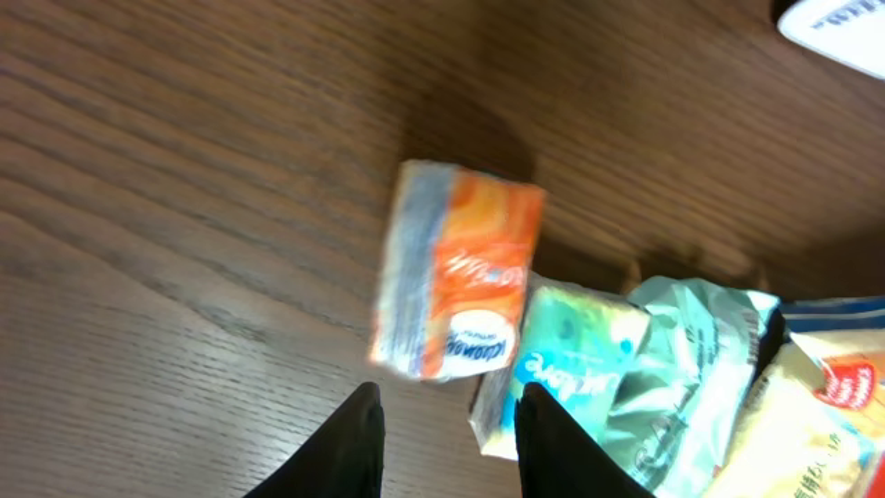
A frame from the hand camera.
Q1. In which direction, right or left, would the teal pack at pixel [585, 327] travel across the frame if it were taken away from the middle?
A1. Right

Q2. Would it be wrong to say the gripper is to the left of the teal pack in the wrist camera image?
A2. No

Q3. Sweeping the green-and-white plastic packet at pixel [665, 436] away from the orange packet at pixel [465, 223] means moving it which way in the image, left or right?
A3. Right

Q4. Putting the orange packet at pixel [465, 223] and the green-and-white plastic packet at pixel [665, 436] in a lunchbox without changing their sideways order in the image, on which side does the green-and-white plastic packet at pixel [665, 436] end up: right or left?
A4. Right

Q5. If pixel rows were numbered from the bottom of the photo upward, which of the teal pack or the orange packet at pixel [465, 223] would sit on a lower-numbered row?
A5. The teal pack

